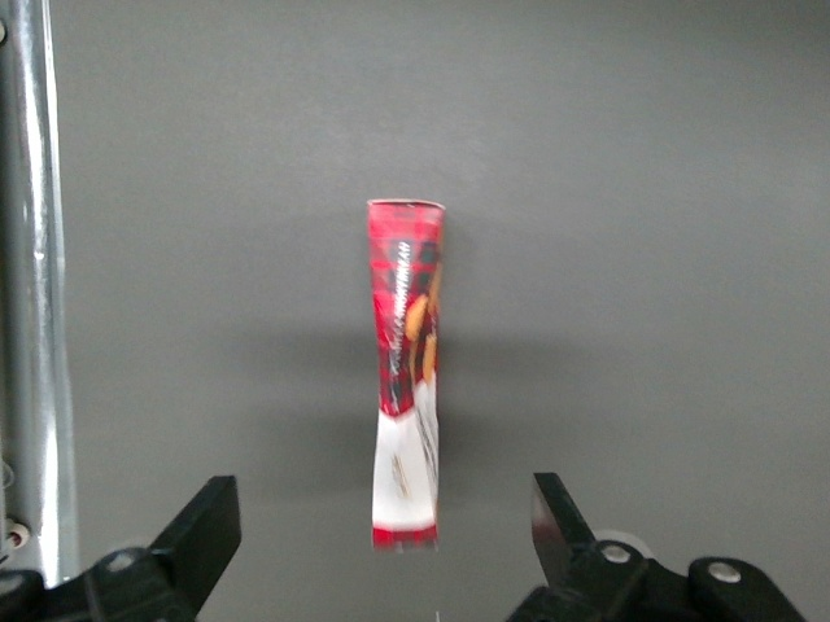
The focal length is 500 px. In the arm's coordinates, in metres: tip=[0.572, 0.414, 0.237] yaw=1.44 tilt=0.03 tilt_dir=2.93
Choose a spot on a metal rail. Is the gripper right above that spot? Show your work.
Metal rail: at (34, 287)
Going straight down, the gripper lands at: (395, 377)
Error right in the picture ≈ -0.278 m
Error up in the picture ≈ 0.048 m
Picture right, in the arm's axes = (cos(yaw), sin(yaw)) = (cos(1.44), sin(1.44)) = (0.130, 0.991)
Picture up, in the arm's axes = (-sin(yaw), cos(yaw)) = (-0.991, 0.130)
Move = error right * picture right + error up * picture up = -0.278 * (0.130, 0.991) + 0.048 * (-0.991, 0.130) = (-0.084, -0.269) m
Target = tip + move = (0.572, 0.414) + (-0.084, -0.269) = (0.488, 0.145) m
Distance to move = sqrt((-0.084)^2 + (-0.269)^2) = 0.282 m
Lined up (within 0.02 m)? 0.282 >= 0.02, so no
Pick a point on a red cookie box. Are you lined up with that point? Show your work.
Red cookie box: at (409, 350)
Going straight down, the gripper lands at: (395, 377)
Error right in the picture ≈ 0.007 m
Error up in the picture ≈ 0.015 m
Picture right, in the arm's axes = (cos(yaw), sin(yaw)) = (cos(1.44), sin(1.44)) = (0.130, 0.991)
Picture up, in the arm's axes = (-sin(yaw), cos(yaw)) = (-0.991, 0.130)
Move = error right * picture right + error up * picture up = 0.007 * (0.130, 0.991) + 0.015 * (-0.991, 0.130) = (-0.014, 0.009) m
Target = tip + move = (0.572, 0.414) + (-0.014, 0.009) = (0.558, 0.423) m
Distance to move = sqrt((-0.014)^2 + 0.009^2) = 0.017 m
Lined up (within 0.02 m)? 0.017 < 0.02, so yes
